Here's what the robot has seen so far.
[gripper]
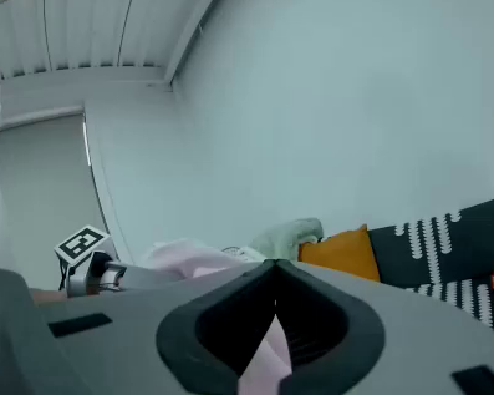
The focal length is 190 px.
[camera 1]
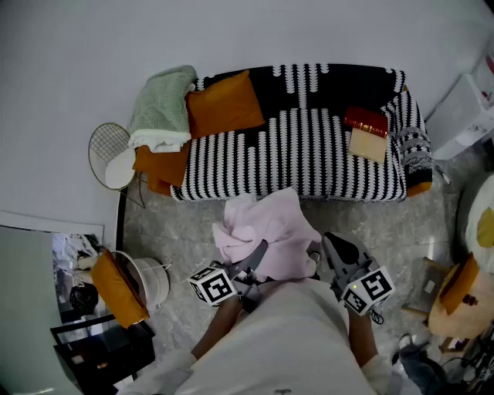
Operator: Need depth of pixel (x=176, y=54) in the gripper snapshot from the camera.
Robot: 5.2 ft
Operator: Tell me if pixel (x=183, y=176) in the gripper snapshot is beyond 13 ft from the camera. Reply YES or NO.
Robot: NO
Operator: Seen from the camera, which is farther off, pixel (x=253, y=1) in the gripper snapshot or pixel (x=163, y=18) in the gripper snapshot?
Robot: Pixel (x=163, y=18) in the gripper snapshot
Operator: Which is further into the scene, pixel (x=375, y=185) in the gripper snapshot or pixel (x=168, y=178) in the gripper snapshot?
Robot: Pixel (x=168, y=178) in the gripper snapshot
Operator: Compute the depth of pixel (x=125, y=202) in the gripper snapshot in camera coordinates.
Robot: 5.1 ft
